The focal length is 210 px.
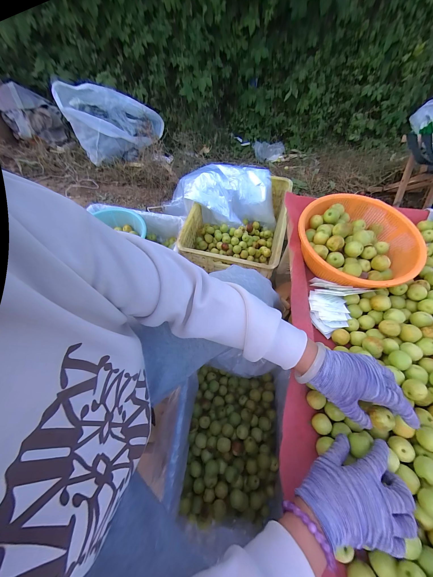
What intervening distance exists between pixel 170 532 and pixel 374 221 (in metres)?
0.763

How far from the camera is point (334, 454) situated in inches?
12.53

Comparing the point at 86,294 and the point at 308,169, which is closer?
the point at 86,294

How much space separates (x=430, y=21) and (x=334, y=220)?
74.59 inches

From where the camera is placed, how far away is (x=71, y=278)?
18.2cm

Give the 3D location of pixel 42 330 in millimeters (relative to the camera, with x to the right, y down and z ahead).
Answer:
(-136, 33, 166)

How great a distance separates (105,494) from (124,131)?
1563mm

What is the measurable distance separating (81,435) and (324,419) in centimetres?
36.8

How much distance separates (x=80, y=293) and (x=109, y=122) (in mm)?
1423

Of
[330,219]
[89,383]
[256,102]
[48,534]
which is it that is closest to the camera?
[48,534]

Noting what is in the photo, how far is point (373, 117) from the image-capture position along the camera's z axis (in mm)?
1520

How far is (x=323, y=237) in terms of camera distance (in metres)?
0.493

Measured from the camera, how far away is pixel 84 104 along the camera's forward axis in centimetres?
115.8

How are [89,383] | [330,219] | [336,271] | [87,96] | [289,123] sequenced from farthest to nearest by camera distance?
[289,123]
[87,96]
[330,219]
[336,271]
[89,383]

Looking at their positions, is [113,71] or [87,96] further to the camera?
[113,71]

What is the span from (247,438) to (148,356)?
353 mm

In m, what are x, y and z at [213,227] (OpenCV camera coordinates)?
(-0.012, -0.254, 0.888)

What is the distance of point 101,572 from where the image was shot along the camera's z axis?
0.840 feet

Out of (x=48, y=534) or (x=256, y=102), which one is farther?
(x=256, y=102)

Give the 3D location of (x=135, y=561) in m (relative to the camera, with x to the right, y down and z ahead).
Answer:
(-0.105, 0.354, 0.277)

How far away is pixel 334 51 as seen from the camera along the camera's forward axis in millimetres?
1466

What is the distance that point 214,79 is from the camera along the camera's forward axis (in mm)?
1362

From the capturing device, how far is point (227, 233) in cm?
90.9
